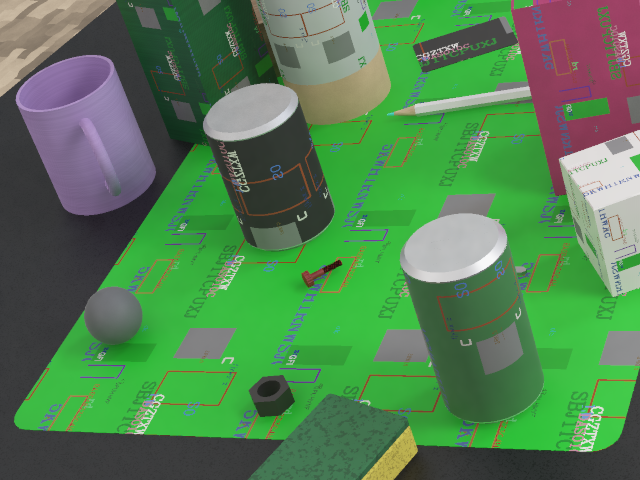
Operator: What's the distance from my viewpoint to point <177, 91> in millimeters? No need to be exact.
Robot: Depth: 1378 millimetres.
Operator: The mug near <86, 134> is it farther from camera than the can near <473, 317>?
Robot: Yep
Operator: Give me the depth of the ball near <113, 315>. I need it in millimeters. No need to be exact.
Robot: Close to 1173 millimetres.
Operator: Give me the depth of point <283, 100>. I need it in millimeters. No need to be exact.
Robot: Point <283, 100> sits about 1199 millimetres away.
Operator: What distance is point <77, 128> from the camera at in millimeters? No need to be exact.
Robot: Close to 1314 millimetres.
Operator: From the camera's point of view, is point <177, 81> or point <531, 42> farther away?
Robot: It would be point <177, 81>.
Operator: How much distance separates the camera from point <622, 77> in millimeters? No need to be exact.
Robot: Estimated at 1131 millimetres.
